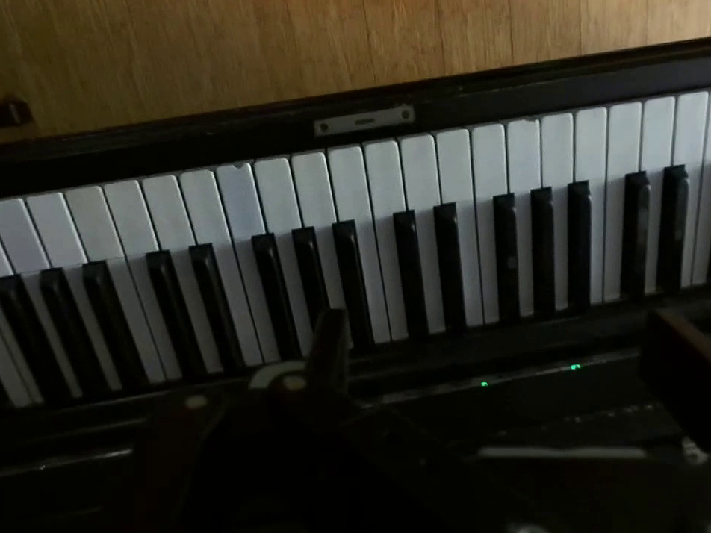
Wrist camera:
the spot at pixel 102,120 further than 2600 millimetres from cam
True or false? False.
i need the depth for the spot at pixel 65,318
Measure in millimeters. 371 millimetres.
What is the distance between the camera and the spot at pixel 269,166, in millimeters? 354 millimetres.
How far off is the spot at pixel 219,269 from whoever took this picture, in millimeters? 377 millimetres.
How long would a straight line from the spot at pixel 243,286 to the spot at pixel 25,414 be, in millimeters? 180 millimetres.
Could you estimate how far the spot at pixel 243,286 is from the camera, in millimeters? 382 millimetres.
